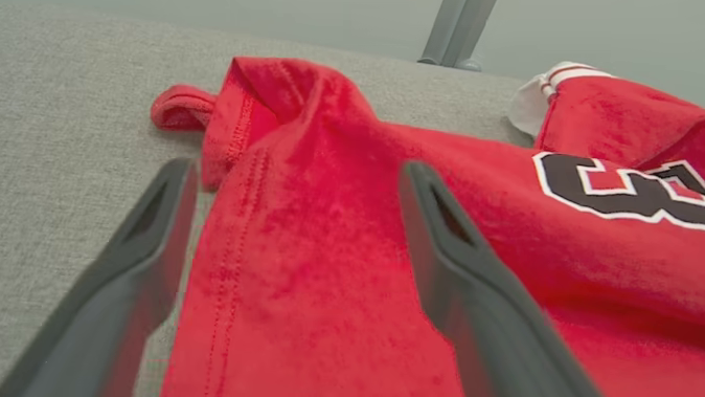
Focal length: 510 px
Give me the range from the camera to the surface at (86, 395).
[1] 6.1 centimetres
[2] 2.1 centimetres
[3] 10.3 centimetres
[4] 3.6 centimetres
[1]

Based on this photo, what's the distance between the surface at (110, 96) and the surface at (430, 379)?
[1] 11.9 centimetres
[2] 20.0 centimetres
[2]

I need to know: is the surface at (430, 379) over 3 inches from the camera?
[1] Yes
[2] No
[1]

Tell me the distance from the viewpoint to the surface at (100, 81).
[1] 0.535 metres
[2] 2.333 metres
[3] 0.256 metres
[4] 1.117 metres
[3]

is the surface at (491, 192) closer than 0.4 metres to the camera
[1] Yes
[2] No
[1]

